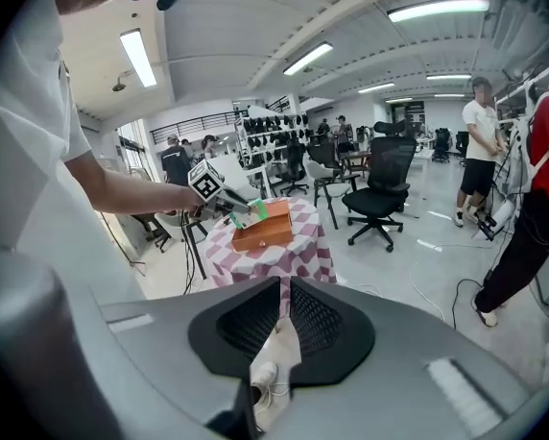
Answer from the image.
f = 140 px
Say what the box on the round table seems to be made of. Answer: It seems to be made of wood, with an orange-brown finish.
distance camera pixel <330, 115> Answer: around 15.8 feet
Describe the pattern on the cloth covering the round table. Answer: It has a pink and white checked pattern.
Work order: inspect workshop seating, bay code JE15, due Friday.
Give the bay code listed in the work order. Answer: JE15
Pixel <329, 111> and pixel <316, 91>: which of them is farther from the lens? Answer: pixel <329, 111>
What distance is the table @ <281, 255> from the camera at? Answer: around 1.7 feet
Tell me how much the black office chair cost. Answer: The photo can't show what the chair cost, so I can't tell.
